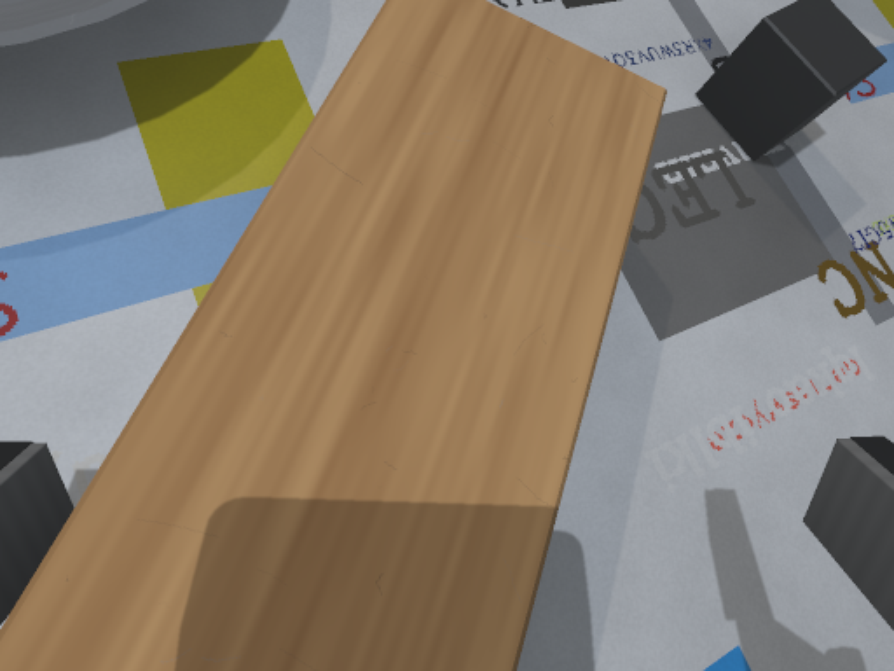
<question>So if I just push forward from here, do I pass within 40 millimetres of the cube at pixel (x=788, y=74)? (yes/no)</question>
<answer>No.</answer>
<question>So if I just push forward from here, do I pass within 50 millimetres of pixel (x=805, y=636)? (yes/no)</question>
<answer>No.</answer>
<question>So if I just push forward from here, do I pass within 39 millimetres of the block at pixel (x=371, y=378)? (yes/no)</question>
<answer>Yes.</answer>
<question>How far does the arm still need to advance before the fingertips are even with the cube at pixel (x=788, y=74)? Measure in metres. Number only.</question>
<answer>0.09</answer>
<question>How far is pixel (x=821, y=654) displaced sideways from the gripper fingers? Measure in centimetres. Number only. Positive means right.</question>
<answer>8</answer>
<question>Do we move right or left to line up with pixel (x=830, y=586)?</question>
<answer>right</answer>
